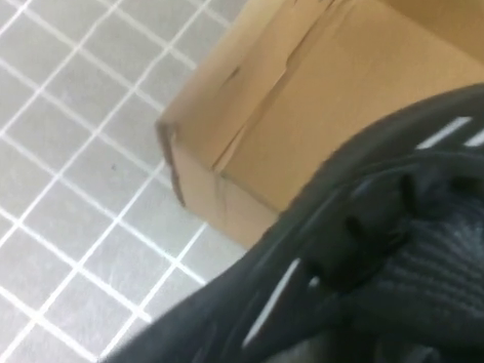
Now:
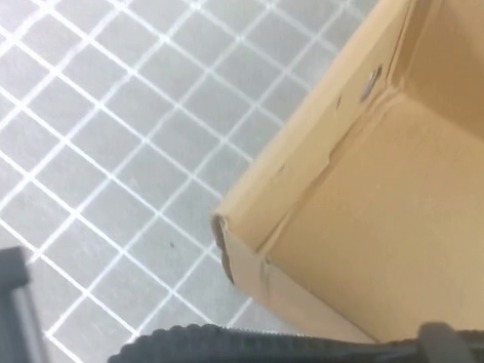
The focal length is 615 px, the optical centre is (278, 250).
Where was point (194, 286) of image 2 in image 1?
[141, 213]
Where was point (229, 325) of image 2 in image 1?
[181, 254]
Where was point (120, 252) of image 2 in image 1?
[54, 177]
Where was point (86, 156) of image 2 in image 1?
[9, 67]
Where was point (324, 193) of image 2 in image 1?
[282, 105]
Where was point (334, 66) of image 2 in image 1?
out of view
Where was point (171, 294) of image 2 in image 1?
[116, 223]
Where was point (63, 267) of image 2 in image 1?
out of view
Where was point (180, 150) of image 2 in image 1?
[118, 59]
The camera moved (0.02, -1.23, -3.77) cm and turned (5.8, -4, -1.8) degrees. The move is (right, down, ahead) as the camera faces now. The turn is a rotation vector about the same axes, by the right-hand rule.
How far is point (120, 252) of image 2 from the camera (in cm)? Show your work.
In image 1: (54, 177)
Lens distortion: small
Corrected for the turn = (54, 177) rotated by (-5.8, 4, 1.8) degrees = (104, 234)
Shift in y = 234 - 252 = -18 px
Pixels from centre = 234 - 250 = -16 px
Depth = (focal length * move down - pixels from centre * move ahead) / shift = (615 * (-1.23) - (-16) * (-3.77)) / (-18) = (-756.45 - 60.32) / (-18) = -816.77 / (-18) = 45.4 cm
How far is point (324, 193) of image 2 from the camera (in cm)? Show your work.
In image 1: (282, 105)
Lens distortion: small
Corrected for the turn = (282, 105) rotated by (-5.8, 4, 1.8) degrees = (328, 170)
Shift in y = 170 - 193 = -23 px
Pixels from centre = 170 - 250 = -80 px
Depth = (focal length * move down - pixels from centre * move ahead) / shift = (615 * (-1.23) - (-80) * (-3.77)) / (-23) = (-756.45 - 301.6) / (-23) = -1058.05 / (-23) = 46.0 cm
